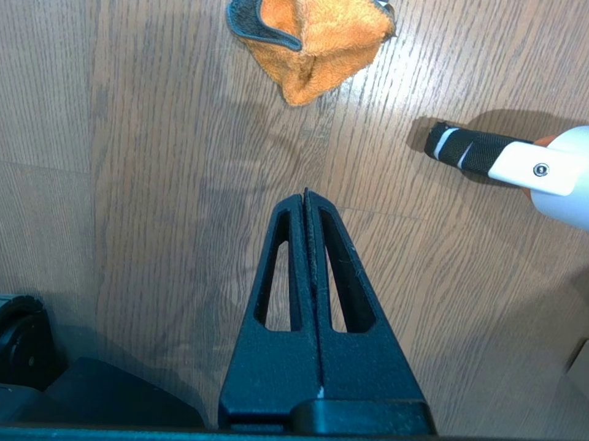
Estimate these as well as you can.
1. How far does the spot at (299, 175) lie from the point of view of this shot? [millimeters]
429mm
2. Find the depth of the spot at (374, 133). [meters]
0.416m
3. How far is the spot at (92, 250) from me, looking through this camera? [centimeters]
45.5cm
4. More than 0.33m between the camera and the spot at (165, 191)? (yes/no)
Yes
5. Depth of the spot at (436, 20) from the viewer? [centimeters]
38.2cm
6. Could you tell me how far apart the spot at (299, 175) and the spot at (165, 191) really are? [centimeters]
14.9cm
